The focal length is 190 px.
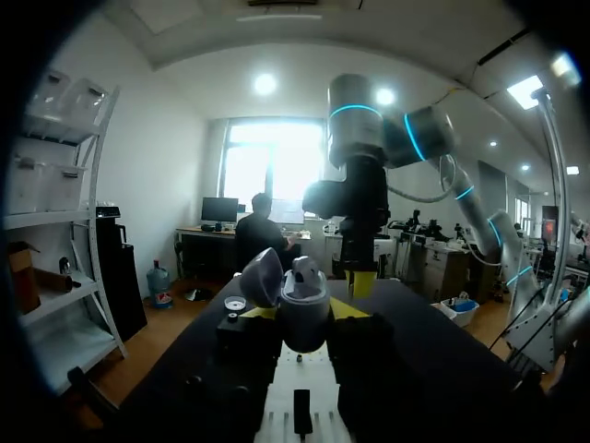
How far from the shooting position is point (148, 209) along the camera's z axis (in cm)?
162.2

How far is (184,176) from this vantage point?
226.8 cm

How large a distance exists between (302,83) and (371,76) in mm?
803

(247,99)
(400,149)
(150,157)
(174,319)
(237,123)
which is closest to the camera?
(400,149)

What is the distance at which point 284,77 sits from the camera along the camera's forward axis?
1.748 m

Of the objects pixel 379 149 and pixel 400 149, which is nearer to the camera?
pixel 379 149

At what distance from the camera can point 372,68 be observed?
1.430 metres

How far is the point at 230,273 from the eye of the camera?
270.3 centimetres

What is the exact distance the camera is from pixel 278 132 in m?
2.766

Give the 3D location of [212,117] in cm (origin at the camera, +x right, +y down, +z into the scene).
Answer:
(-148.7, -176.0, 255.0)

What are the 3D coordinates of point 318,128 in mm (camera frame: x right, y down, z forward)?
(227, -1512, 2756)

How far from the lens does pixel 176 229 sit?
83.55 inches

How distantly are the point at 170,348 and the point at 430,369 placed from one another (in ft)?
1.614

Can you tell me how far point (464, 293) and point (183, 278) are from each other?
3.379 meters

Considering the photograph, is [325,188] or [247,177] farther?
[247,177]

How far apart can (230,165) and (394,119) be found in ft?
9.738

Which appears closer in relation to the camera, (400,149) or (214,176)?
(400,149)

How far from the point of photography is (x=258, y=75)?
1.665m

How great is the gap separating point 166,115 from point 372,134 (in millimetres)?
2503

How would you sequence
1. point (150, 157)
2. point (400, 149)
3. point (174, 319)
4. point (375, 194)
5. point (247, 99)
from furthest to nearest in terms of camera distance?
1. point (247, 99)
2. point (150, 157)
3. point (174, 319)
4. point (400, 149)
5. point (375, 194)

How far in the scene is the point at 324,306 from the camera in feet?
0.277

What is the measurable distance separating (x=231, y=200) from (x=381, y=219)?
2576 millimetres

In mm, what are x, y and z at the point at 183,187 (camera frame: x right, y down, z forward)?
(-1665, -528, 2290)
